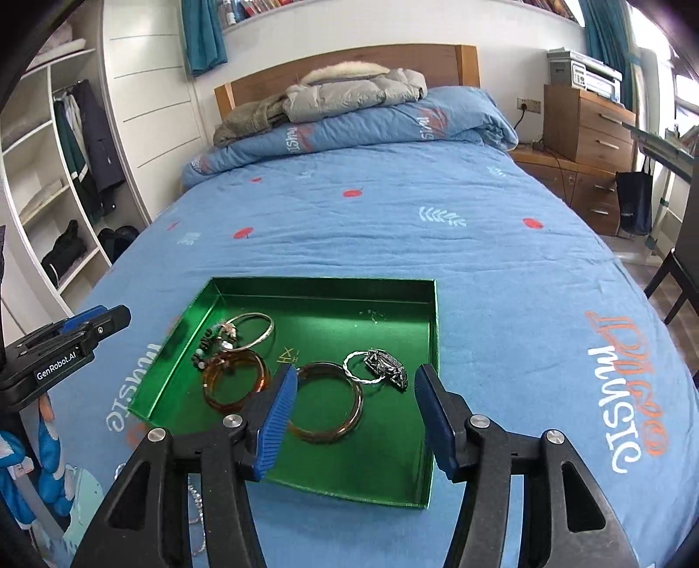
Prompt: How much distance separates the camera from the bed at 393,227 (m)?
Response: ~0.447 meters

Prompt: What's the depth of the brooch at 387,365 in this frame (m)?
Response: ~0.234 meters

Prompt: Relative to the camera, is the spot at pixel 482,271 nearer than the spot at pixel 420,517? True or false?
Response: False

Prompt: Which is further off, the spot at pixel 200,128 or the spot at pixel 288,443?
Response: The spot at pixel 200,128

